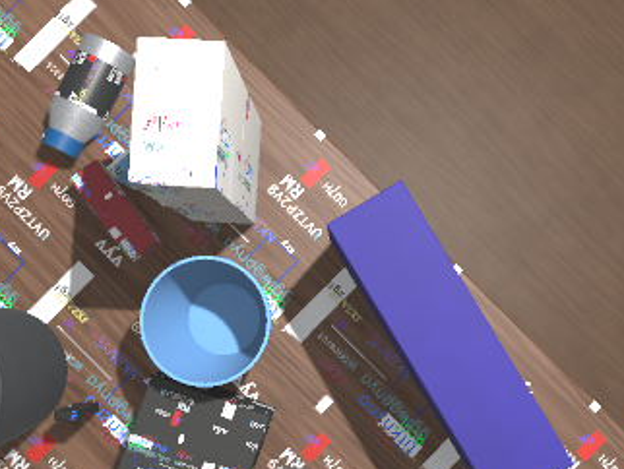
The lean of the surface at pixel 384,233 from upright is 90°.
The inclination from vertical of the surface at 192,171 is 90°.
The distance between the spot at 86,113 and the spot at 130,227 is 9.3 cm.
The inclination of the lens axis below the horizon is 84°.
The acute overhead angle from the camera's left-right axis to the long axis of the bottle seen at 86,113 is 64°.
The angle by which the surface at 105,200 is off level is 0°.
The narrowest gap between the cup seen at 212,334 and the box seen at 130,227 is 4.1 cm.
